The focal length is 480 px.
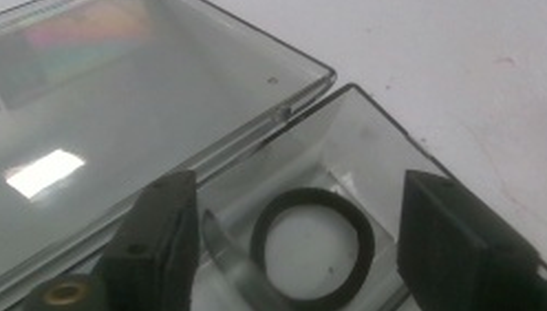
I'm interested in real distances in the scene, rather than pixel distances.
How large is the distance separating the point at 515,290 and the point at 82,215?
134 mm

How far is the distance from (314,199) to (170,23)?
10.3cm

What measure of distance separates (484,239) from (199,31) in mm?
170

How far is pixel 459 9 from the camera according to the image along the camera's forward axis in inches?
10.67

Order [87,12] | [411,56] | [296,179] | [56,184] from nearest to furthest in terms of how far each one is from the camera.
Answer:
1. [56,184]
2. [296,179]
3. [87,12]
4. [411,56]

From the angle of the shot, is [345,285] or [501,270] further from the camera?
[345,285]

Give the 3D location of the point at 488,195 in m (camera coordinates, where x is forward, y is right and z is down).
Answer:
(0.207, 0.092, 0.017)

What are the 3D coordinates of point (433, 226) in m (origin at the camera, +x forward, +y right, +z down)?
(0.088, 0.029, 0.013)

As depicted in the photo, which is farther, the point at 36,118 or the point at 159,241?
the point at 36,118

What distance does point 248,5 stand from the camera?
23.2 cm

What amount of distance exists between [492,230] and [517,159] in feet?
0.534

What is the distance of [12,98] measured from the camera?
0.176 metres

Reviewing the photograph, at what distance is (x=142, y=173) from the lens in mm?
174

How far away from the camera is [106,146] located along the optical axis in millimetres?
176

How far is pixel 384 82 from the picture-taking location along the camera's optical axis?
0.227 metres

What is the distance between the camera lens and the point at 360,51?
9.21 inches

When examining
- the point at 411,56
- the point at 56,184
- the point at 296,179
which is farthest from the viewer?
the point at 411,56

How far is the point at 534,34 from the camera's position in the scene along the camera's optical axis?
0.905ft

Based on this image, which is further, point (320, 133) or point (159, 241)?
point (320, 133)

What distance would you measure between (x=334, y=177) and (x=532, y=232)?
0.288 ft

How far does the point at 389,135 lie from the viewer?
0.211 m

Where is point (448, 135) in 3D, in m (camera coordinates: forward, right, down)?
(0.219, 0.079, -0.009)

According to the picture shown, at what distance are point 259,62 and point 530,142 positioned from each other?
13.3cm
